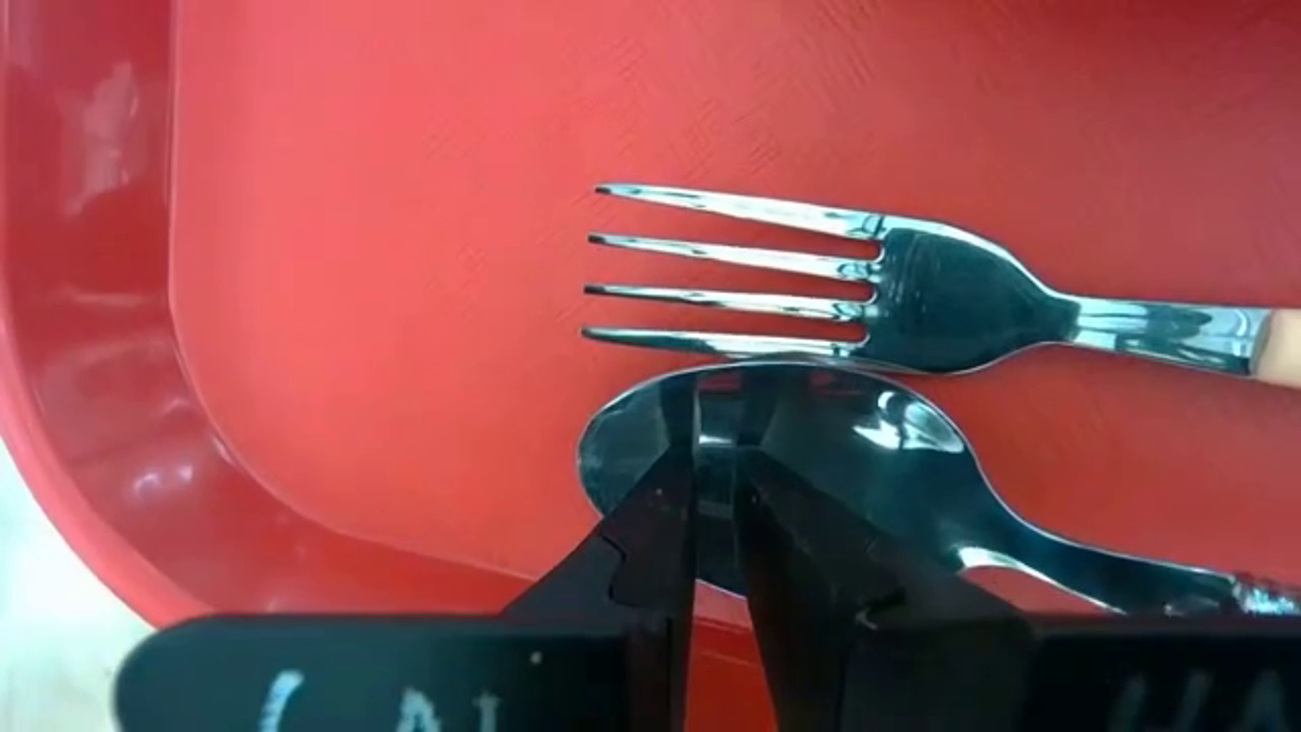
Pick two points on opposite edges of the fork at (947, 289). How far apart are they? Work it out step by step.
Actual size: about 2.3 cm
Edges: (938, 373), (954, 226)
Apparent size = sqrt((954 - 938)^2 + (373 - 226)^2) = 148 px
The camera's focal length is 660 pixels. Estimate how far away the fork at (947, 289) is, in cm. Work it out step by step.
Depth = focal length * actual size / apparent size = 660 * 2.3 / 148 = 10.3 cm
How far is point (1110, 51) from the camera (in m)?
0.096
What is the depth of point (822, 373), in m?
0.108
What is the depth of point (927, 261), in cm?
10.3
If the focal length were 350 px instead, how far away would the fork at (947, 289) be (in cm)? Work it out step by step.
Depth = focal length * actual size / apparent size = 350 * 2.3 / 148 = 5.4 cm
